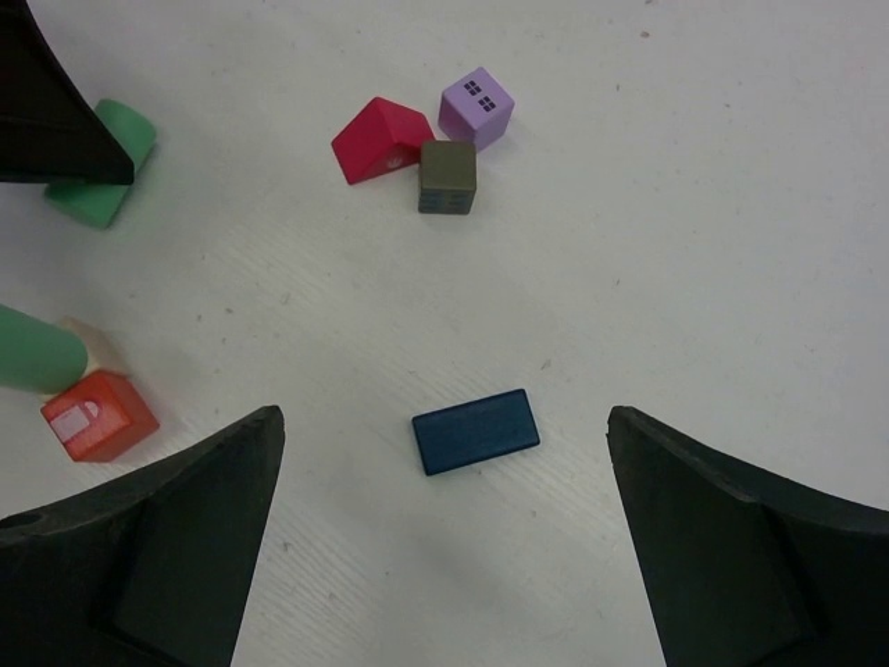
Input: After the wrist spins the camera half a turn around its viewing axis, where would the dark olive cube at [446, 160] be relative to the green cylinder at [42, 355]: right or left?
Output: left
Input: If the photo were cut vertically halfway between the green cylinder at [42, 355] and the red block at [381, 142], would the red block at [381, 142] be on the left or right piece?
Output: right
